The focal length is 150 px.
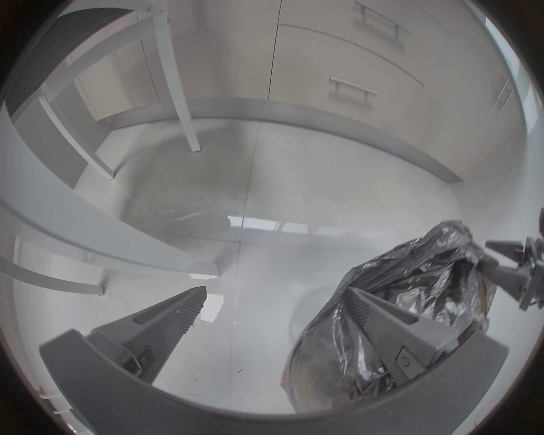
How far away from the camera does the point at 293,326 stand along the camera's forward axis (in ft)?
0.841

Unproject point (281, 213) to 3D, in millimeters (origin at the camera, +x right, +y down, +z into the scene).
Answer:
(22, -10, 354)

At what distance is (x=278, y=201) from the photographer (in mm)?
367

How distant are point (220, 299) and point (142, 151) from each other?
553 mm

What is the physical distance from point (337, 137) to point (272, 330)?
26.31 inches

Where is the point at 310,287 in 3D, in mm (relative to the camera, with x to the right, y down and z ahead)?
(82, 149, 293)

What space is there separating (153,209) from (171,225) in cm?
7.9

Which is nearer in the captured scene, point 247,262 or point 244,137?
point 247,262

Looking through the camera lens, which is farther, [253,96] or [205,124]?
[205,124]

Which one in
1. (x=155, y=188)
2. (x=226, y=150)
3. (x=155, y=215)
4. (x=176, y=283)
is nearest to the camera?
(x=176, y=283)

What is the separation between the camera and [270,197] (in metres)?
0.368

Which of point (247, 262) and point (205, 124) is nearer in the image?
point (247, 262)

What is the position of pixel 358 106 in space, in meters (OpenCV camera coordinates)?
(0.274, -0.352, 0.353)

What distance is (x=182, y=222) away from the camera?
1.033 feet

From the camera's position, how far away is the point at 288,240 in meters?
0.330

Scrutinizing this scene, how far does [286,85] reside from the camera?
0.330m

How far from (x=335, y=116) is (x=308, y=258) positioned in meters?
0.483

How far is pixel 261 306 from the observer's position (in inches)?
10.53

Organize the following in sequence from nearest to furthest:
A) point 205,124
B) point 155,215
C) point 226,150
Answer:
point 155,215
point 226,150
point 205,124

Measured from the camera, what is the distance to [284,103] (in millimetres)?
392

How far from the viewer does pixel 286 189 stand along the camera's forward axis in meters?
0.384

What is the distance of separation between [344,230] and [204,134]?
0.537 meters

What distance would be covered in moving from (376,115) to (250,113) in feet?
1.467
